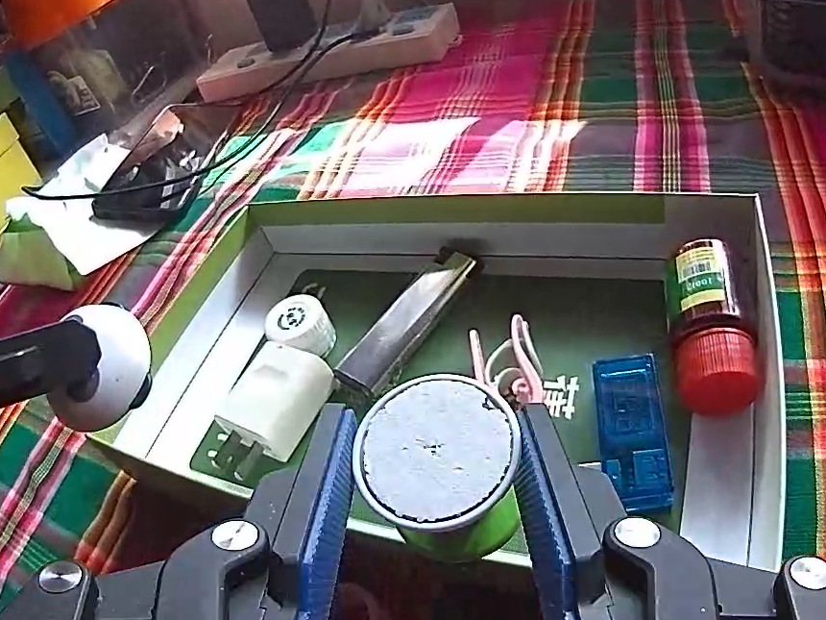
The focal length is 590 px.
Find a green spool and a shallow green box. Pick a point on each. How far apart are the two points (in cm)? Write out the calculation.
Green spool: at (442, 471), depth ≈ 10.4 cm
Shallow green box: at (509, 214), depth ≈ 24.8 cm
Offset across the image ≈ 6.9 cm
Depth offset = 24.8 − 10.4 = 14.4 cm
Distance = √(offset across the image² + depth offset²) = √(6.9² + 14.4²) = 16.0 cm
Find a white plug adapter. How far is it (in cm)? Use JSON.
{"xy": [274, 404], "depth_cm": 21.3}
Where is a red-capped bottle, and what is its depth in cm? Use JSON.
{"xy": [711, 334], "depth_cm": 17.1}
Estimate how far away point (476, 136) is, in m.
0.348
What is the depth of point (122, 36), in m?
0.581
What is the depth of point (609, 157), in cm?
30.3
